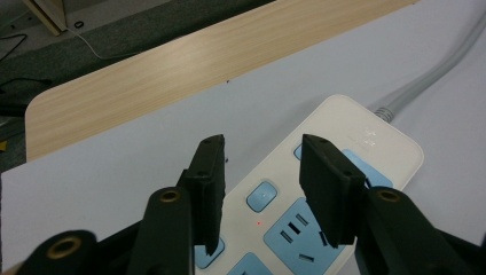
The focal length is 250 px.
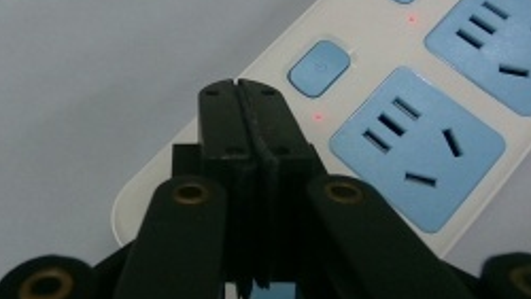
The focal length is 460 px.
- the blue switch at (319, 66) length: 1.8 cm.
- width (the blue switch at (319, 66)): 1.2 cm.
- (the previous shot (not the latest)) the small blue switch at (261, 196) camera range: 14.6 cm.
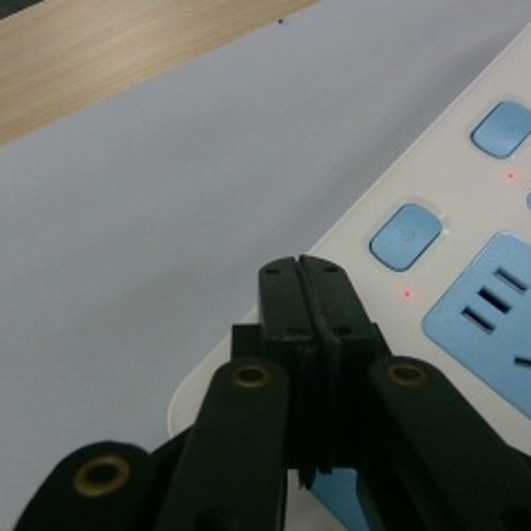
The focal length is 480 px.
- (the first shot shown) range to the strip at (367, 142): 15.5 cm.
